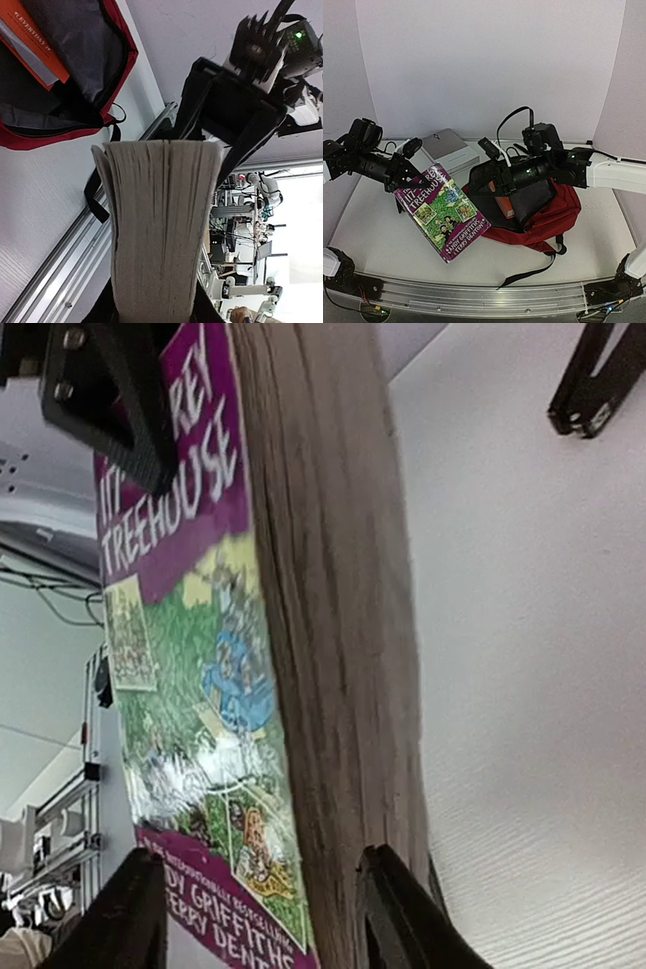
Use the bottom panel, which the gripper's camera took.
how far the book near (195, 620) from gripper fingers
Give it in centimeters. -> Distance is 5.5 centimeters.
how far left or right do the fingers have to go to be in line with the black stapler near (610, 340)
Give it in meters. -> Around 0.268 meters right.
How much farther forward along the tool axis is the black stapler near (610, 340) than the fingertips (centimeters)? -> About 31.3 centimeters, forward only.
